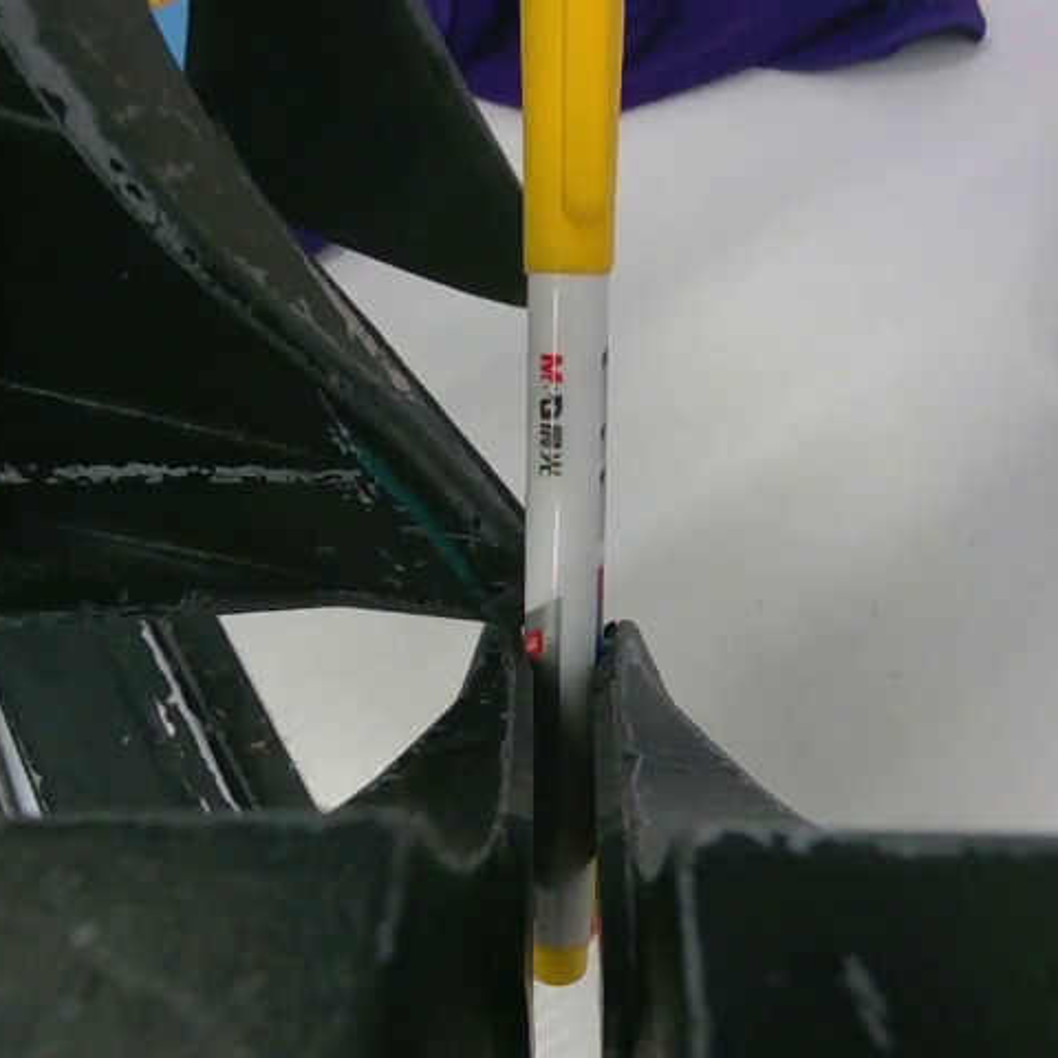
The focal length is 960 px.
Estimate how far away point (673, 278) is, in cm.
40.1
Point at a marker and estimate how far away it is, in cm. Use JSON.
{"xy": [576, 483], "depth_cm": 11.7}
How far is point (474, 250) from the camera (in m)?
0.193
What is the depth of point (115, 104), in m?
0.085
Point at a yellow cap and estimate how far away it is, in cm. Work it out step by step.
Pixel: (583, 89)
Edges: (525, 136), (616, 136)
Size in the image = 616 - 525 = 91 px
Actual size ≈ 1.0 cm
Distance from the camera = focal length × actual size / size in the image = 960 × 1.0 / 91 = 10.5 cm
